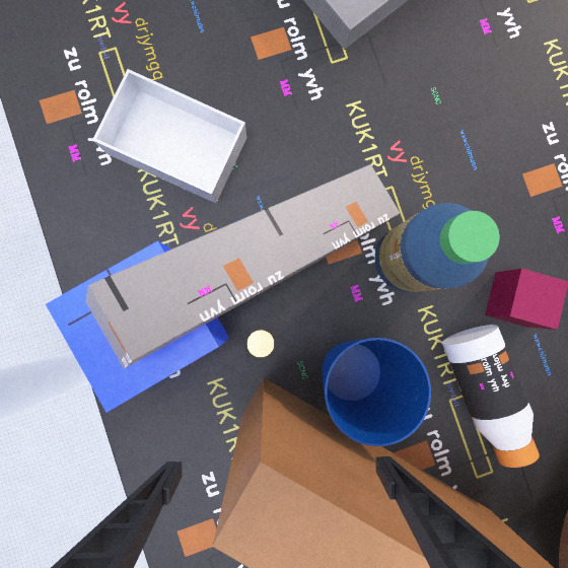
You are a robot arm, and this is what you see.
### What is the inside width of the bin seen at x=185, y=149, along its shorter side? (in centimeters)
5.8

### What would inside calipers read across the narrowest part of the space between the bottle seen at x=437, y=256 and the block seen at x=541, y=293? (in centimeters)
4.7

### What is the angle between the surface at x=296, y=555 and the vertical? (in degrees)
90

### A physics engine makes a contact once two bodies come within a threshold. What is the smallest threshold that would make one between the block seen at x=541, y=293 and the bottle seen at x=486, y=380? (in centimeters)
0.8

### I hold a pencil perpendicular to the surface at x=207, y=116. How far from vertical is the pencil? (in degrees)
89

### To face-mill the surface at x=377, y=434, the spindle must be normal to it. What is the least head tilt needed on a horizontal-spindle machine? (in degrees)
6

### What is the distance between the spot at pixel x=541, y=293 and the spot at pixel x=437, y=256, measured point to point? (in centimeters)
12.3

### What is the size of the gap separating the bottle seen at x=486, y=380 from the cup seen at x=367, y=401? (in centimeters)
4.7

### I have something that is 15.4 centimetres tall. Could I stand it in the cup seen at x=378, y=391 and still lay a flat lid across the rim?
No.

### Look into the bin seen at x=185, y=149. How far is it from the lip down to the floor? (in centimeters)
2.9

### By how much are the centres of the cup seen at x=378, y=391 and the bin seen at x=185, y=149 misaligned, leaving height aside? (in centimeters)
24.0

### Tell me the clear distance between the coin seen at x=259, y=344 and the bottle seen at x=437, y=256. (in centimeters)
10.4

